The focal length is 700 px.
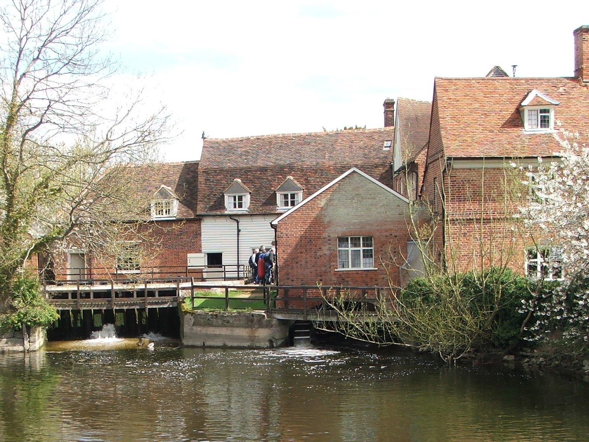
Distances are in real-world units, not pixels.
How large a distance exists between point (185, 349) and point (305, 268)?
16.0ft

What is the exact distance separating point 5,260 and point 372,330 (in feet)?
38.7

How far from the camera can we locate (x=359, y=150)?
116ft

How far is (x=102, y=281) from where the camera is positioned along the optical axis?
26.3m

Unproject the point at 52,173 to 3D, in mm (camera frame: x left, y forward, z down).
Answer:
(7599, 21775, -1488)

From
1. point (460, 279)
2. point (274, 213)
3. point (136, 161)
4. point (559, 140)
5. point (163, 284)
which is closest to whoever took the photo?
point (559, 140)

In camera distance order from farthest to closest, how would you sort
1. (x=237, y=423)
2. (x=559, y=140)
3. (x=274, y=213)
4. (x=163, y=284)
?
(x=274, y=213) → (x=163, y=284) → (x=559, y=140) → (x=237, y=423)

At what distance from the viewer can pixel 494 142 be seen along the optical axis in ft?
73.1

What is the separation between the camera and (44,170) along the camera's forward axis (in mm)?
22515

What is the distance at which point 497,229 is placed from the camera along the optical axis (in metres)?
21.2

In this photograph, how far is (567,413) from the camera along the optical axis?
519 inches

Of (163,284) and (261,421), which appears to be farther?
(163,284)

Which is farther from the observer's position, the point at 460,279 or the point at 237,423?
the point at 460,279

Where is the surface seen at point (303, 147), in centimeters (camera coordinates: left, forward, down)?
(-46, 3614, -378)

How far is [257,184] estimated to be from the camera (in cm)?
3447

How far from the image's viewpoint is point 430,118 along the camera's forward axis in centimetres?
2929

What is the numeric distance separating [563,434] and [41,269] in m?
18.0

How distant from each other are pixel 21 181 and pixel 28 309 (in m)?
4.20

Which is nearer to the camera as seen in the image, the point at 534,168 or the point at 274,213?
the point at 534,168

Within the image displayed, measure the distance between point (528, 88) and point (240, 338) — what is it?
1305cm

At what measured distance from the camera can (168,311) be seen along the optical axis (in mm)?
26285

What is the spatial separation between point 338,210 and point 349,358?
555 centimetres

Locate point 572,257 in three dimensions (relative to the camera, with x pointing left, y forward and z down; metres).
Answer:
(-5.66, 14.33, 0.74)
